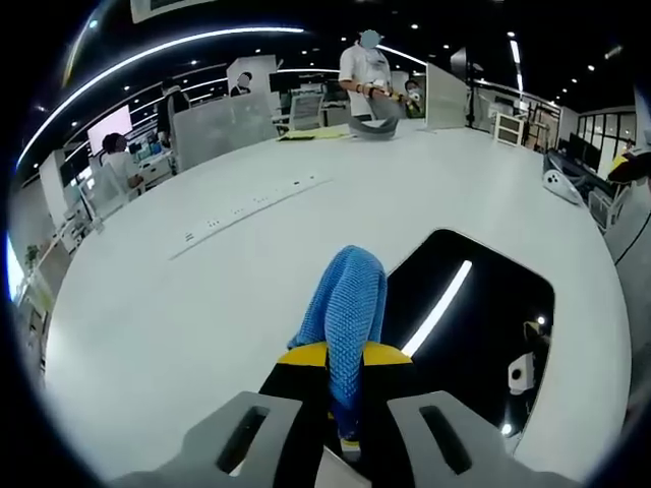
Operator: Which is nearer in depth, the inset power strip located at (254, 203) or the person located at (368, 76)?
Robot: The inset power strip, I think.
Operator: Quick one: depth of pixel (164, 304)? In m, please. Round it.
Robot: Somewhere near 0.16 m.
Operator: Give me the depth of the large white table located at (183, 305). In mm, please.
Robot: It's roughly 163 mm from the lens.
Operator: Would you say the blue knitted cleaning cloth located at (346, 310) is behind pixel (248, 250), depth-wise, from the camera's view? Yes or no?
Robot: no
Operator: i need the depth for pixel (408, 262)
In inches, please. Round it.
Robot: 7 in.
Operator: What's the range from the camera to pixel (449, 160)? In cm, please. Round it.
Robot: Maybe 46 cm.
